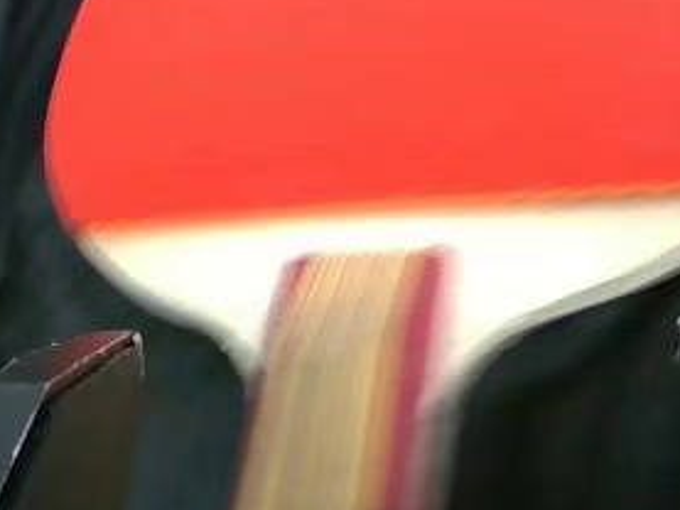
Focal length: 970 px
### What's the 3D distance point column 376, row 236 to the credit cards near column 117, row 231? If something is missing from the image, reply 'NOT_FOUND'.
NOT_FOUND

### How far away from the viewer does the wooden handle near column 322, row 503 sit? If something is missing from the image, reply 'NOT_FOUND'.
about 0.125 m

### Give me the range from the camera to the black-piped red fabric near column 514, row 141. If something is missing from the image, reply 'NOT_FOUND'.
NOT_FOUND

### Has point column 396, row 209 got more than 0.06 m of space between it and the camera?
yep

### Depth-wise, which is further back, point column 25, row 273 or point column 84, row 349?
point column 25, row 273

